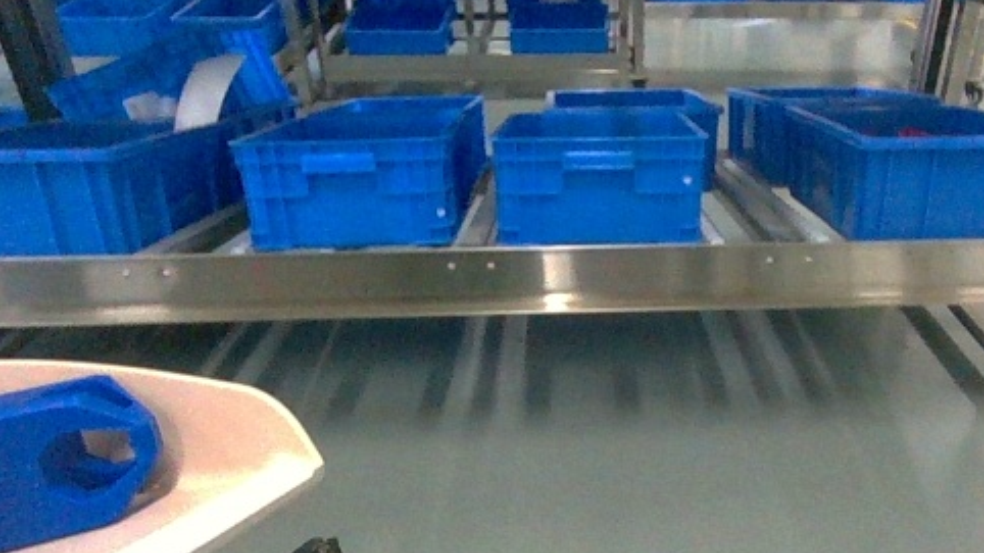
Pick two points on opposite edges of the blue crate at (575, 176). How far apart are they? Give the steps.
Actual size ≈ 29.5 cm
Edges: (497, 176), (701, 176)
Apparent size = 701 - 497 = 204 px
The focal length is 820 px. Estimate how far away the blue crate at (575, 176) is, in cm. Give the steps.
Distance = focal length × actual size / apparent size = 820 × 29.5 / 204 = 118.6 cm
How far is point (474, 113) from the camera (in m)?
1.674
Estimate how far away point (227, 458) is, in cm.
28.3
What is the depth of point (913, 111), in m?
1.579
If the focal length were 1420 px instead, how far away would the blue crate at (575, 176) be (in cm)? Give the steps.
Distance = focal length × actual size / apparent size = 1420 × 29.5 / 204 = 205.3 cm
